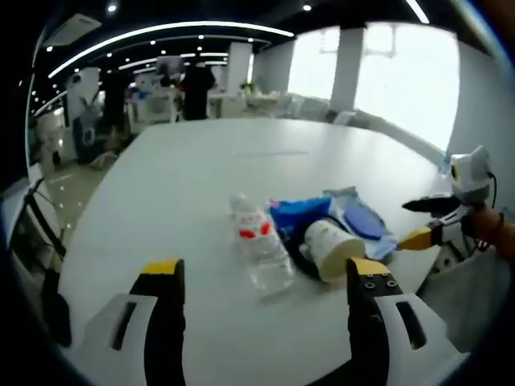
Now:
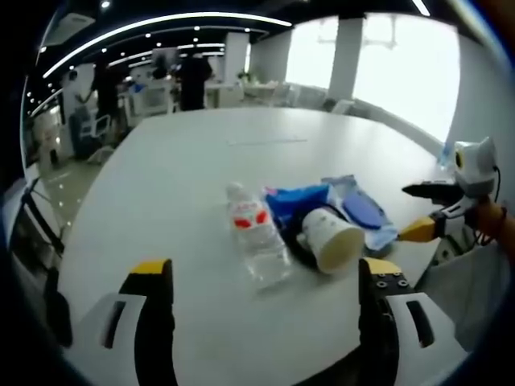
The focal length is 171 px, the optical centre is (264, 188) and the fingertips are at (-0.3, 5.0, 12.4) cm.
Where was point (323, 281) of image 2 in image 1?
[325, 290]
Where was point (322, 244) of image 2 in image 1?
[323, 254]
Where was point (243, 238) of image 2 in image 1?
[247, 248]
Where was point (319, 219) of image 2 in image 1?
[322, 231]
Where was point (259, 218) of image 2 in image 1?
[263, 229]
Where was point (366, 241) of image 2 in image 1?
[366, 251]
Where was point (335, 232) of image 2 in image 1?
[336, 242]
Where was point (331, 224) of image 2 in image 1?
[332, 236]
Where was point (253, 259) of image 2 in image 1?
[256, 268]
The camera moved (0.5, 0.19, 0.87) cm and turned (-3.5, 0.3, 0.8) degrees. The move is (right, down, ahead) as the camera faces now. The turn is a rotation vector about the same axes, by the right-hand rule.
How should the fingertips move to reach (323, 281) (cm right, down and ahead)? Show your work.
Same point in image 1: (325, 290)
Lens distortion: too large to triangulate
Depth ≈ 20.3 cm
Right of the camera ≈ 8.3 cm
Down from the camera ≈ 13.1 cm
Offset = (right, down, depth) - fingertips = (8.3, 13.1, 20.3) - (-0.3, 5.0, 12.4) = (8.6, 8.1, 7.9) cm
Between the fingers? no
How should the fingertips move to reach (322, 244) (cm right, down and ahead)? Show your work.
Same point in image 1: (323, 254)
Lens distortion: small
Corrected for the turn = (323, 254) rotated by (3.5, -0.3, -0.8) degrees = (322, 241)
Shift in y = 241 - 244 = -3 px, too small to triangulate
Depth ≈ 18.1 cm
Right of the camera ≈ 6.6 cm
Down from the camera ≈ 6.4 cm
Offset = (right, down, depth) - fingertips = (6.6, 6.4, 18.1) - (-0.3, 5.0, 12.4) = (6.9, 1.4, 5.7) cm
Between the fingers? no
